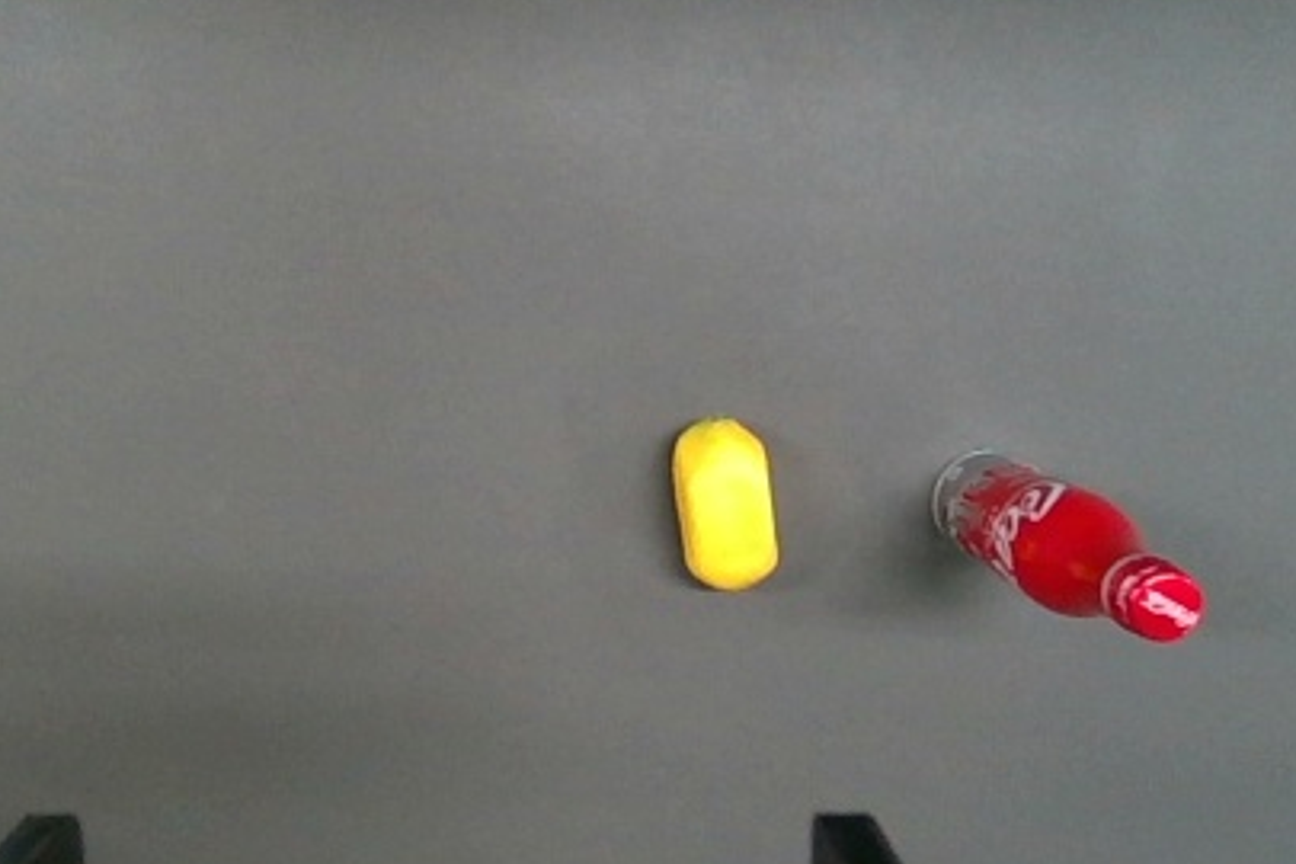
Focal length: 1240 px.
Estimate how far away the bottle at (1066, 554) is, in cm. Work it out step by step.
Real size ≈ 5.0 cm
Opposite edges: (1043, 601), (1097, 493)
Apparent size = √((1097 - 1043)² + (601 - 493)²) = 121 px
Depth = focal length · real size / apparent size = 1240 · 5.0 / 121 = 51.2 cm
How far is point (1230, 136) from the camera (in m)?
0.586
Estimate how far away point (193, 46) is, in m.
0.586
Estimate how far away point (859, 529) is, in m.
0.612
